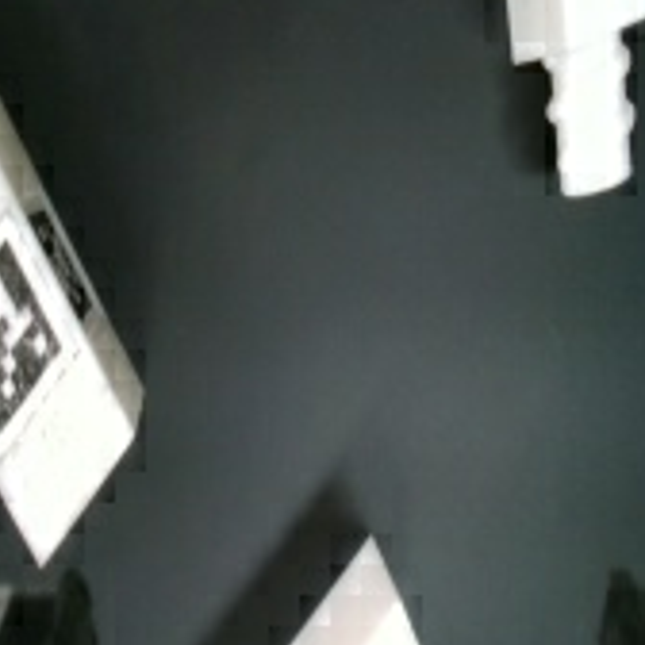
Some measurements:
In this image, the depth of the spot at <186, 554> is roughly 19 cm.
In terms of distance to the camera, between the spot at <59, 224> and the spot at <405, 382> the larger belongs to the spot at <405, 382>.
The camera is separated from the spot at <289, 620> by 20 cm.
